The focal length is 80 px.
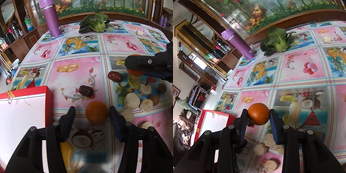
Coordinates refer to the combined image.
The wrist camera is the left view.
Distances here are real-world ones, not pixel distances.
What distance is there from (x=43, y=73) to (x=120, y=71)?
0.187 meters

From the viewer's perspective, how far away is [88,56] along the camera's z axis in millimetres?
199

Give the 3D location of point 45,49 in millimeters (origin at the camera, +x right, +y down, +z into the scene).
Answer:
(-159, -141, 264)

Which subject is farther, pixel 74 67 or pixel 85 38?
pixel 85 38

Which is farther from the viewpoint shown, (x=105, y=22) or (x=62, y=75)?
(x=105, y=22)

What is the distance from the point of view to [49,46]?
0.894 ft

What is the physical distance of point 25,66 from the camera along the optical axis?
0.722ft

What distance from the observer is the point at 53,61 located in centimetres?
21.1

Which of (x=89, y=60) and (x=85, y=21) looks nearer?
(x=89, y=60)

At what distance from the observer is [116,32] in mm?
278

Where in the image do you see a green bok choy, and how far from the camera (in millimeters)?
(94, 25), 254 millimeters

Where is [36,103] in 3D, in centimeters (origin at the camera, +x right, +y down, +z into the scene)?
(-10.4, 3.4, 14.3)

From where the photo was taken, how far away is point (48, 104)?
0.121m

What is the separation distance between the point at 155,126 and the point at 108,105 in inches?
3.94

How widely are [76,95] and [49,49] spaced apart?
22.1cm

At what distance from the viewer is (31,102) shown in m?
0.144

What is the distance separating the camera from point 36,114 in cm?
13.0

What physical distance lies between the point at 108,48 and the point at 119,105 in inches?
6.43

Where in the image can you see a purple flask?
(51, 18)
